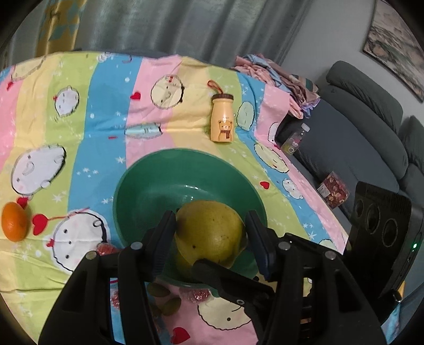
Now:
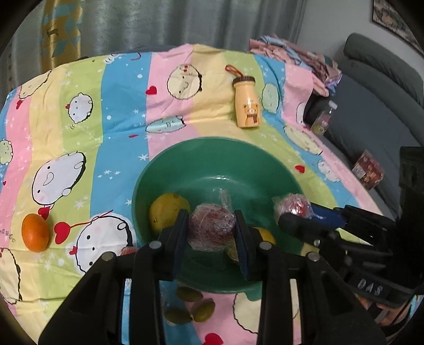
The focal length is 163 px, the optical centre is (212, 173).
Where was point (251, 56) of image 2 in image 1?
[234, 73]
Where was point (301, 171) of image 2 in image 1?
[265, 187]
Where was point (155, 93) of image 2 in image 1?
[139, 99]
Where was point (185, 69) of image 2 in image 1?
[170, 80]
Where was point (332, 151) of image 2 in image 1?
[299, 170]
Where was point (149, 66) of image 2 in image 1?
[137, 71]
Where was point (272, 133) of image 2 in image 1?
[242, 149]
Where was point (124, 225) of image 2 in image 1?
[100, 222]
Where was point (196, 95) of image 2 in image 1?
[176, 106]
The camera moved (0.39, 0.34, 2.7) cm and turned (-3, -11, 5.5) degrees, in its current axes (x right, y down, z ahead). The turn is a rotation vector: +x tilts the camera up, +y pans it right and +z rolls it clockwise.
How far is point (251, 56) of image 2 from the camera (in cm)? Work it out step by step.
Match in image 1: (234, 73)
Lens distortion: too large to triangulate
Depth by eye ≈ 43.2 cm
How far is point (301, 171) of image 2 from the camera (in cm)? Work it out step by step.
Match in image 1: (265, 187)
Lens distortion: too large to triangulate
Depth by eye ≈ 34.3 cm
